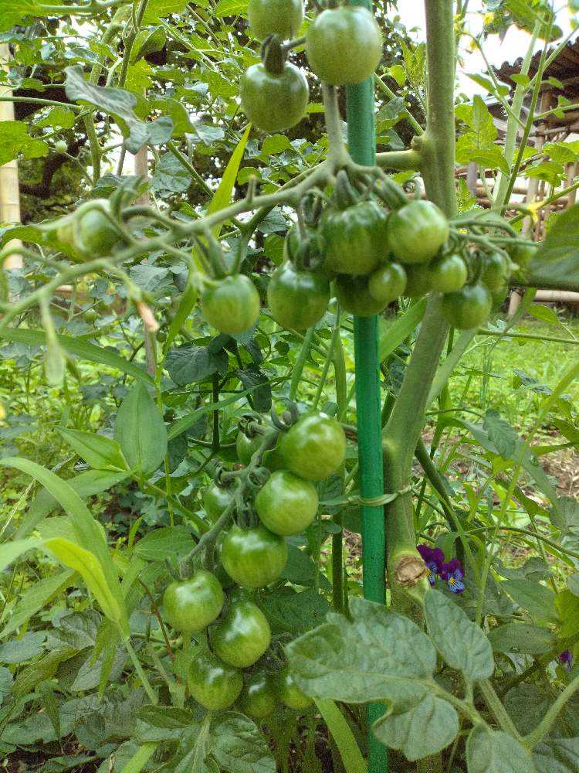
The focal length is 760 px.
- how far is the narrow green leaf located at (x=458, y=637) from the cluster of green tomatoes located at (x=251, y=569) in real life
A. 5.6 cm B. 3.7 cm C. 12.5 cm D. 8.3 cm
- D. 8.3 cm
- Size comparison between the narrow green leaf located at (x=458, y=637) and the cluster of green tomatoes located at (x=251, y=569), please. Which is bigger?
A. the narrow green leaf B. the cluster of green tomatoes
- B. the cluster of green tomatoes
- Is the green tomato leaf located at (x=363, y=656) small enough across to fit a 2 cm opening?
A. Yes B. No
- B. No
